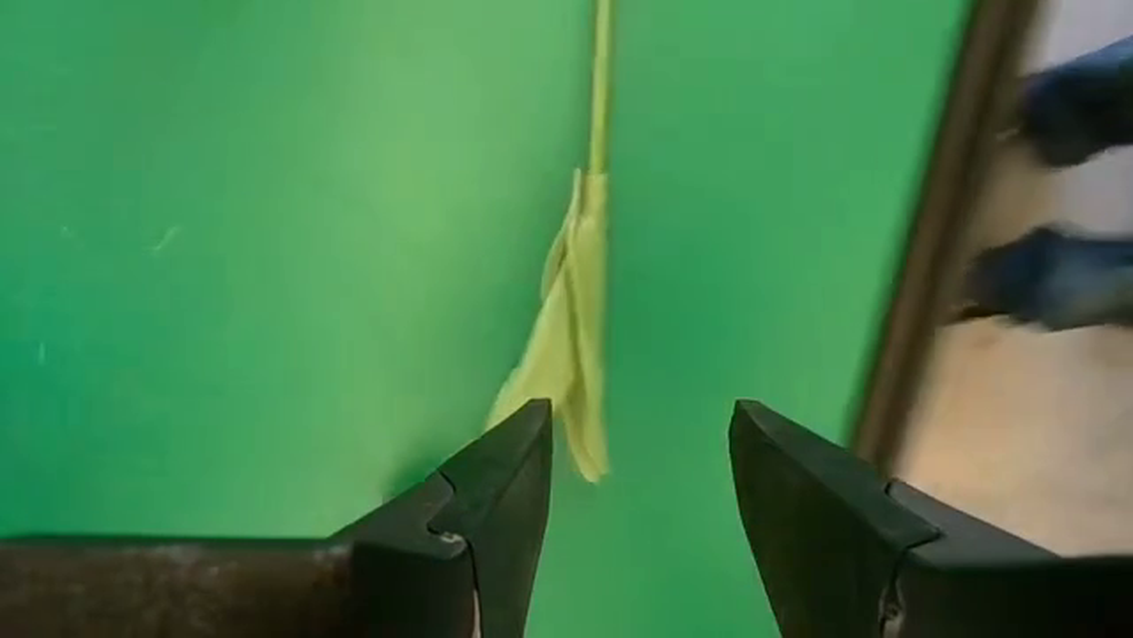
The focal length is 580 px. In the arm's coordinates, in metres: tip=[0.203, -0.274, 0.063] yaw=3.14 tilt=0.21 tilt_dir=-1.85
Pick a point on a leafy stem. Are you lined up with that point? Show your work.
Leafy stem: pixel (576, 328)
Where the gripper would land: (592, 354)
Error right in the picture ≈ -0.005 m
Error up in the picture ≈ 0.008 m
Picture right, in the arm's axes = (cos(yaw), sin(yaw)) = (cos(3.14), sin(3.14)) = (-1.000, 0.002)
Picture up, in the arm's axes = (-sin(yaw), cos(yaw)) = (-0.002, -1.000)
Move = error right × picture right + error up × picture up = -0.005 × (-1.000, 0.002) + 0.008 × (-0.002, -1.000) = (0.005, -0.008) m
Target = tip + move = (0.203, -0.274) + (0.005, -0.008) = (0.208, -0.282) m
Distance to move = √(0.005² + (-0.008)²) = 0.009 m
Lined up (within 0.02 m)? 0.009 < 0.02, so yes
